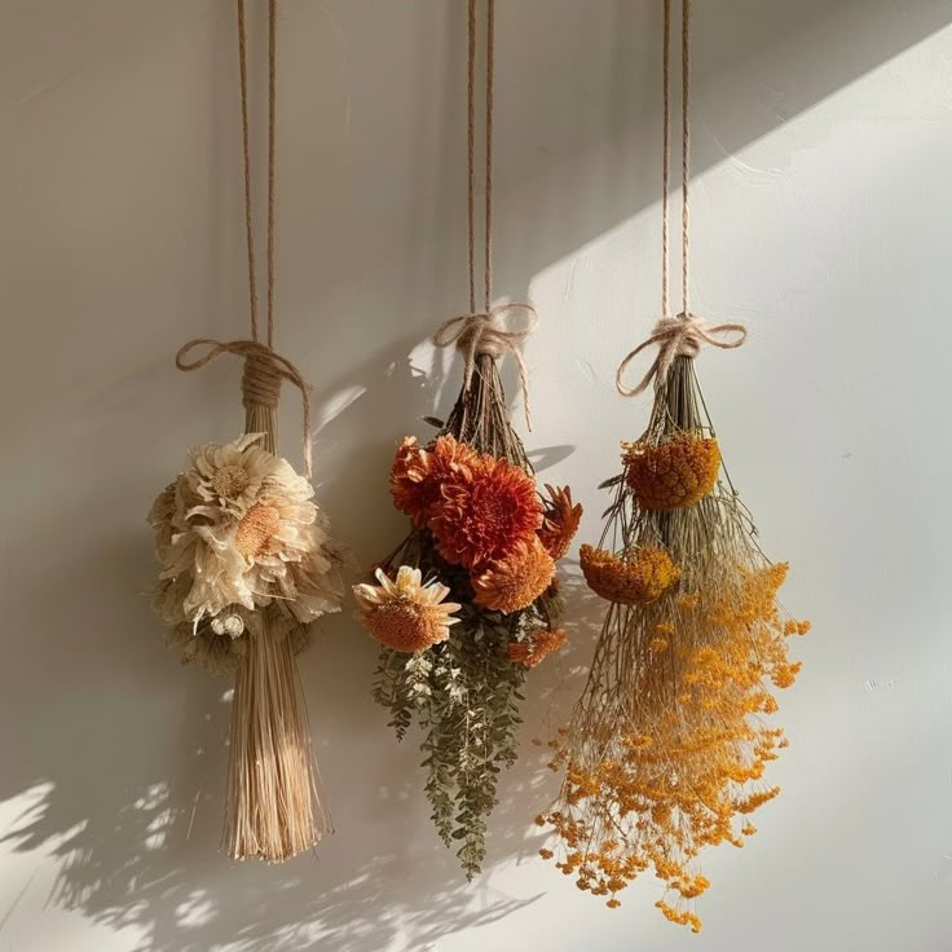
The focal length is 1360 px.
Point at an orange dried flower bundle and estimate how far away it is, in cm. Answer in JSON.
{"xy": [673, 670], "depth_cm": 93.8}
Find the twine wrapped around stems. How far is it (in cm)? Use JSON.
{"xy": [677, 346], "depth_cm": 95.6}
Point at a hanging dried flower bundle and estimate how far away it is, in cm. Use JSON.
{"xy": [467, 600], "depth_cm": 94.2}
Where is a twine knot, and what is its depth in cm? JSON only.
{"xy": [255, 377], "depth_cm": 94.3}
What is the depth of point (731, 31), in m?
0.995
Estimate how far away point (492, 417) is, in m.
0.956
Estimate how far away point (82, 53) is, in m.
0.943
